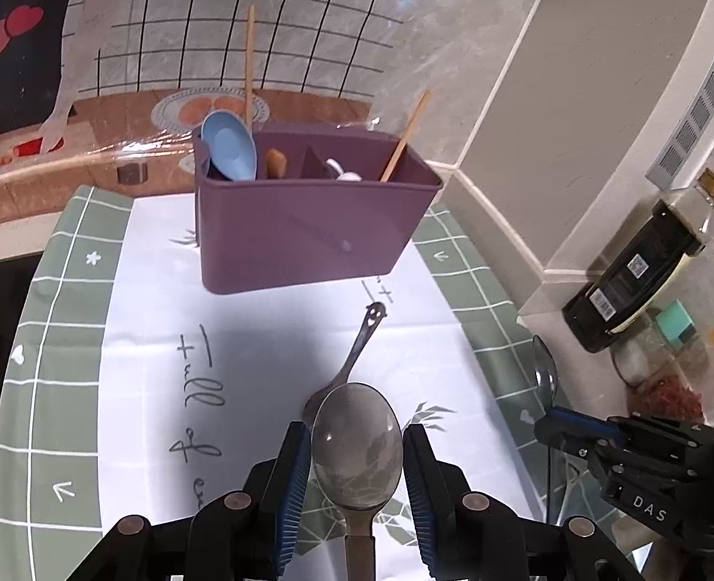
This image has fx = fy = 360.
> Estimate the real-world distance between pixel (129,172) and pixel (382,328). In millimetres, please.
About 295 millimetres
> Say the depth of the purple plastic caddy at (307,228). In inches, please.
About 10.1 inches
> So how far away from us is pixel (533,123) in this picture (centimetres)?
About 34.0 centimetres
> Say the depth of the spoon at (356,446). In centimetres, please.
About 12.2 centimetres
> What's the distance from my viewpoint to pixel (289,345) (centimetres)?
About 26.0 centimetres
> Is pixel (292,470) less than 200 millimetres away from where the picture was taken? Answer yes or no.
Yes
